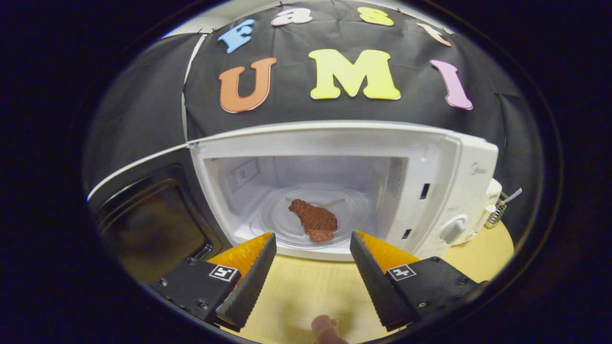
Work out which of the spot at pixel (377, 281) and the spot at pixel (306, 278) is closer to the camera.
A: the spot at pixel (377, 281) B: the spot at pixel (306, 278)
A: the spot at pixel (377, 281)
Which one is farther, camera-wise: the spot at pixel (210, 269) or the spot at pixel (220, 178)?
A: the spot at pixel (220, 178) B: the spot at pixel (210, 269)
A: the spot at pixel (220, 178)
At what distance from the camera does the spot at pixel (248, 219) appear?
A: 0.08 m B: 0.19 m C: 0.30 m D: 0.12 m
C: 0.30 m
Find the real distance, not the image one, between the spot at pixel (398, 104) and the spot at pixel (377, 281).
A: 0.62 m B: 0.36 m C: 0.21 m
A: 0.62 m
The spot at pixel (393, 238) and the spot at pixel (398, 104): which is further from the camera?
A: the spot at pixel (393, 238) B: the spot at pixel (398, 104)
B: the spot at pixel (398, 104)
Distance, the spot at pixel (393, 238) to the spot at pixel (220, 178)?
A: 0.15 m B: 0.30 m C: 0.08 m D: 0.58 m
B: 0.30 m
